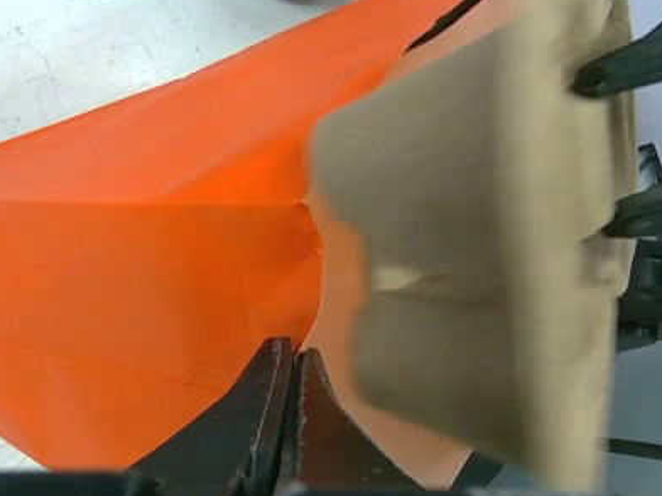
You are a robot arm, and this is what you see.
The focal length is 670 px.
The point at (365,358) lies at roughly 14.6 cm from the camera.
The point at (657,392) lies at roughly 76.1 cm from the camera.
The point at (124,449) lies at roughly 22.2 cm from the camera.
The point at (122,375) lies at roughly 21.0 cm from the camera.
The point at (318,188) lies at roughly 14.5 cm from the camera.
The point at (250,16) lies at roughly 49.0 cm from the camera.
